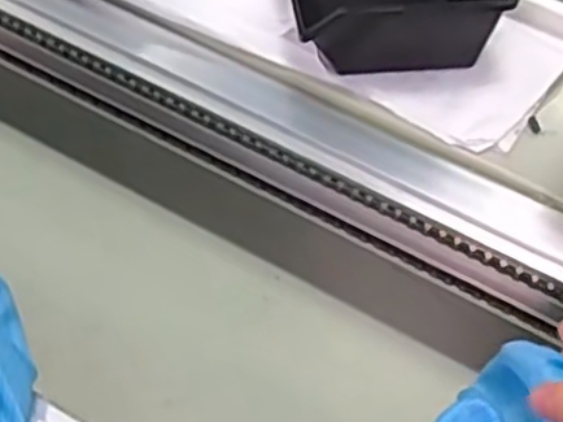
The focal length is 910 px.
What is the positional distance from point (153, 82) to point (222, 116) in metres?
0.052

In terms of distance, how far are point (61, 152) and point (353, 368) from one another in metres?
0.263

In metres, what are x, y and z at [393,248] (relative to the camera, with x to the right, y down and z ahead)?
(0.068, 0.023, 0.545)

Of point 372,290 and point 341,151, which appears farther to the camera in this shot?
point 372,290

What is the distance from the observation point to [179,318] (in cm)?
59.7

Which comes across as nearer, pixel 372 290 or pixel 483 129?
pixel 483 129

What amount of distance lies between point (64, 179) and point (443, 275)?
0.282 meters

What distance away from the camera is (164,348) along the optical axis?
0.584 meters

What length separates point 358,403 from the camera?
578mm

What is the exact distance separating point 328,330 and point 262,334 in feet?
0.142

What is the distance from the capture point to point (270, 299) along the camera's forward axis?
60.7 centimetres

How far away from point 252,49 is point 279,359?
198mm

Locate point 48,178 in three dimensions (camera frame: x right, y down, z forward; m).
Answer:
(-0.163, -0.023, 0.654)

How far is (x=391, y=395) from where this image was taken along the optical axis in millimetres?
580

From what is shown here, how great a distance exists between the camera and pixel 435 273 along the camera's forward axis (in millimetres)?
538

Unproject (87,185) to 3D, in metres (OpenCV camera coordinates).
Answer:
(-0.136, -0.019, 0.653)

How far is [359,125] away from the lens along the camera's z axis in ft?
1.817

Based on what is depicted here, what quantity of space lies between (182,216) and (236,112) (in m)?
0.110

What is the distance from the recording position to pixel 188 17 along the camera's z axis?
23.53 inches

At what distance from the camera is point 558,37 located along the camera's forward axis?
0.604m
